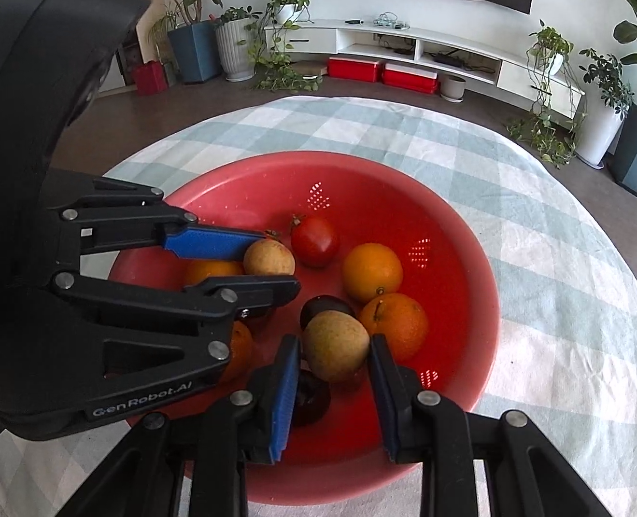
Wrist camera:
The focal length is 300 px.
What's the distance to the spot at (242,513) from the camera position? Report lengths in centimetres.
Close to 4.7cm.

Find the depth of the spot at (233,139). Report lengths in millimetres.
Around 324mm.

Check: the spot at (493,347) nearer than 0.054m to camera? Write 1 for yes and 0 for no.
0

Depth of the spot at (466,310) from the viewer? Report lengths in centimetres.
12.0cm.

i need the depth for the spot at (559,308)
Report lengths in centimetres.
Its depth is about 16.6cm.

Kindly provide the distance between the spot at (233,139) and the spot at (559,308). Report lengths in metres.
Close to 0.371m.

